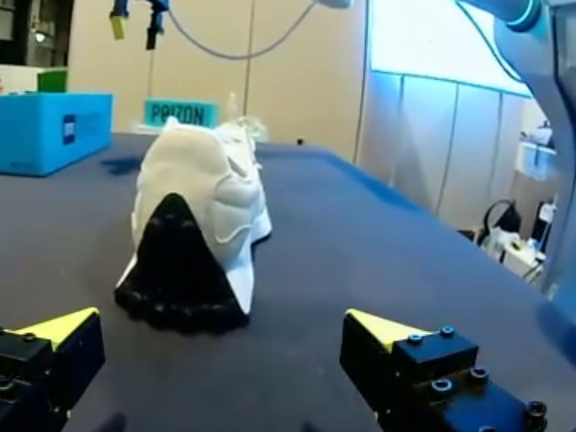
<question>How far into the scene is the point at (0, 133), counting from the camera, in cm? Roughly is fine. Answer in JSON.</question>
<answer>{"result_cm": 40}</answer>
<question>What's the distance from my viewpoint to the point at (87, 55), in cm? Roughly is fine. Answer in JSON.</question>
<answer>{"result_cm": 219}</answer>
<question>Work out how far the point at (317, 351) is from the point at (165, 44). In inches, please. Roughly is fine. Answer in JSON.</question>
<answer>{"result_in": 101}</answer>
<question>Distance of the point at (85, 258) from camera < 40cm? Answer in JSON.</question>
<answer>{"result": true}</answer>
